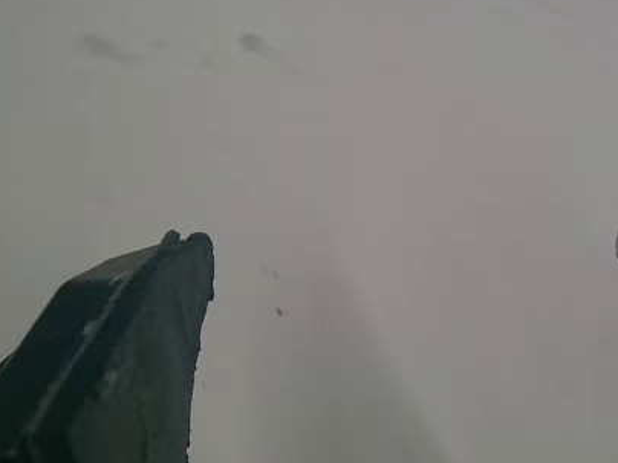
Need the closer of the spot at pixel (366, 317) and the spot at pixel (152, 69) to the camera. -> The spot at pixel (366, 317)
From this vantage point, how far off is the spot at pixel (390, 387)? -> Approx. 151 millimeters
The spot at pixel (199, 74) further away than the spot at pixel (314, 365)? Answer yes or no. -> Yes
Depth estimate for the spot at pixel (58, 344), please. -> Approx. 65 millimeters
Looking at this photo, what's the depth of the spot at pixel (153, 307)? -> Approx. 76 millimeters
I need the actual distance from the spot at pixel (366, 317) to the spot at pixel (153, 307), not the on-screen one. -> Approx. 95 millimeters
